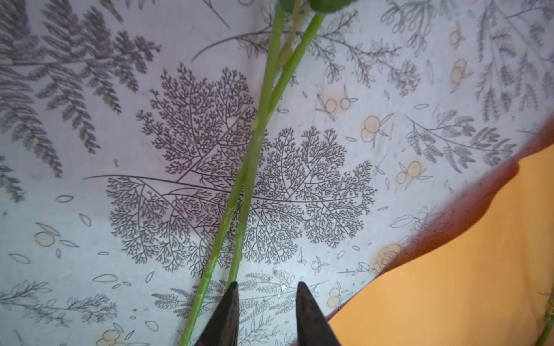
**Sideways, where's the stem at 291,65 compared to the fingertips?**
It's 13mm to the right.

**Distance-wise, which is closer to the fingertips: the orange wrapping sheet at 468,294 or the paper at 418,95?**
The paper is closer.

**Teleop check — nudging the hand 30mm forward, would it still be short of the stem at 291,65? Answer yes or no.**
Yes

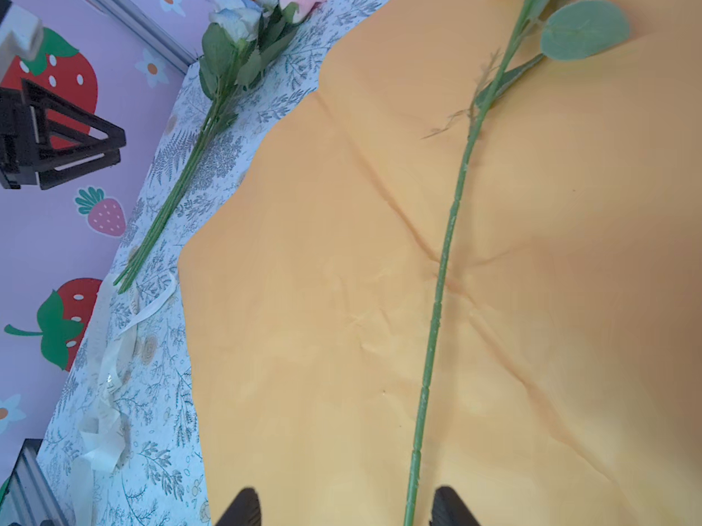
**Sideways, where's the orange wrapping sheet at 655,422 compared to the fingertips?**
It's 145mm to the right.

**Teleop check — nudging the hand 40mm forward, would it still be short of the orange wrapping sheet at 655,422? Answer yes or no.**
Yes

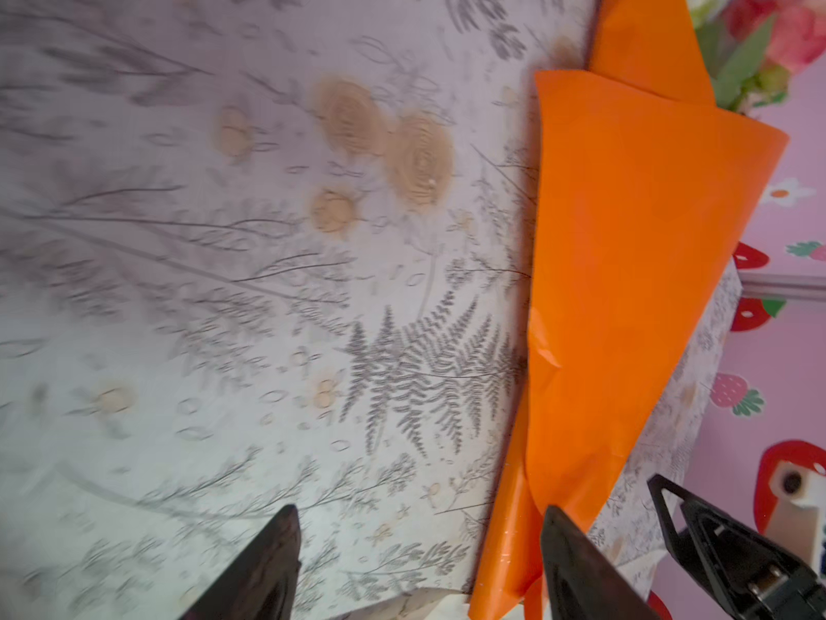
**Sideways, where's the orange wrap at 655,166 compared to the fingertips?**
It's 175mm to the right.

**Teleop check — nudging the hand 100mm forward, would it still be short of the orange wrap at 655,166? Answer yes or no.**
Yes

